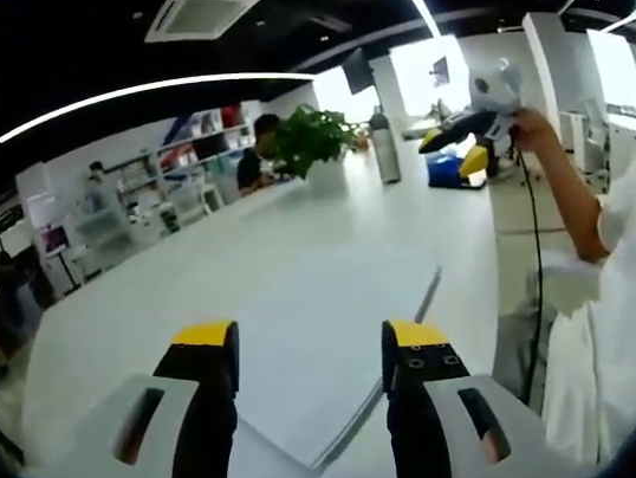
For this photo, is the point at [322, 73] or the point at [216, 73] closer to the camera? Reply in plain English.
the point at [216, 73]
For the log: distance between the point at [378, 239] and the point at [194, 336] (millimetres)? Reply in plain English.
Straight line: 421 mm.
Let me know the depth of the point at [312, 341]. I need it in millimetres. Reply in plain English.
The camera is 274 mm from the point at [312, 341].
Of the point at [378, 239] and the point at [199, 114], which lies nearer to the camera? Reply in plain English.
It's the point at [378, 239].
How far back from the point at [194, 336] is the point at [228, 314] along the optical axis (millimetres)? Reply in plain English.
Roughly 281 mm.
